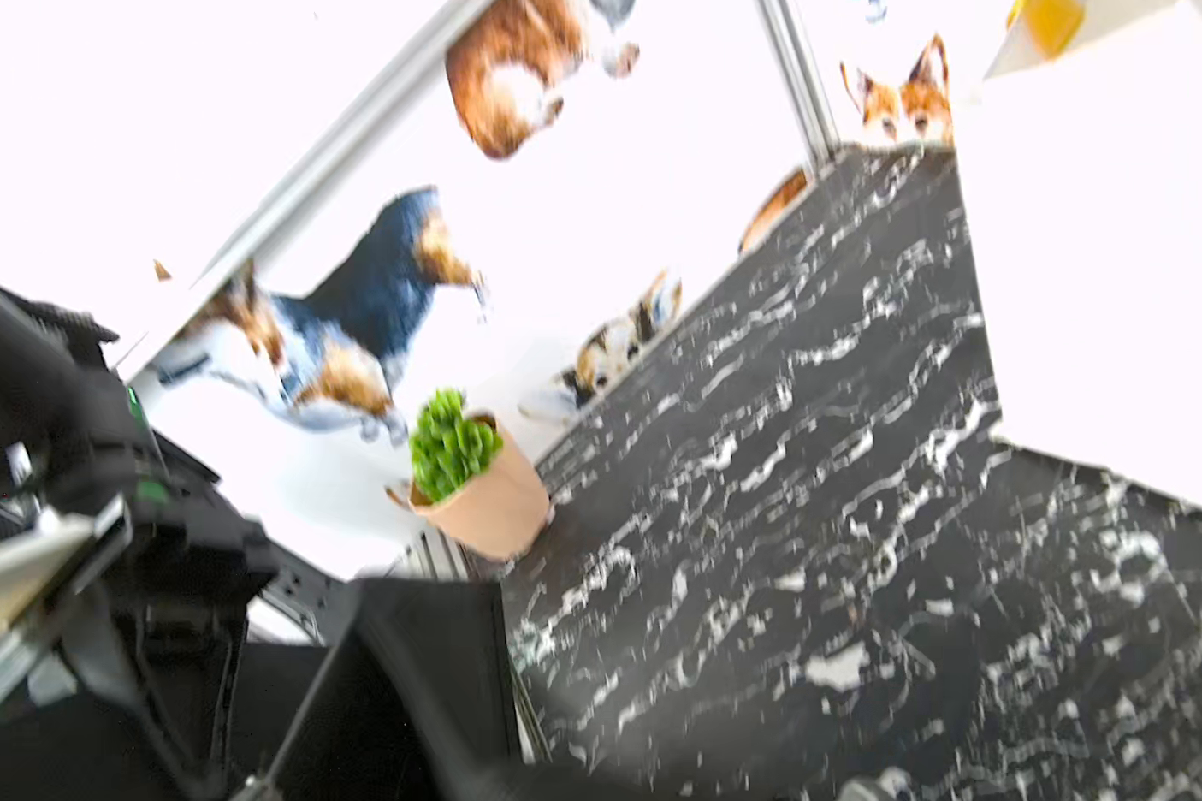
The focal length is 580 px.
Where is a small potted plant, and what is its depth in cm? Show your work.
Location: (476, 487)
Edges: (411, 436), (546, 522)
Size in the image = √((546 − 411)² + (522 − 436)²) = 160 px
Real size ≈ 17.8 cm
Depth = focal length × real size / size in the image = 580 × 17.8 / 160 = 64.5 cm
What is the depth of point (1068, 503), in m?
0.37
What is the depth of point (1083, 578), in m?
0.34
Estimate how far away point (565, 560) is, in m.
0.64
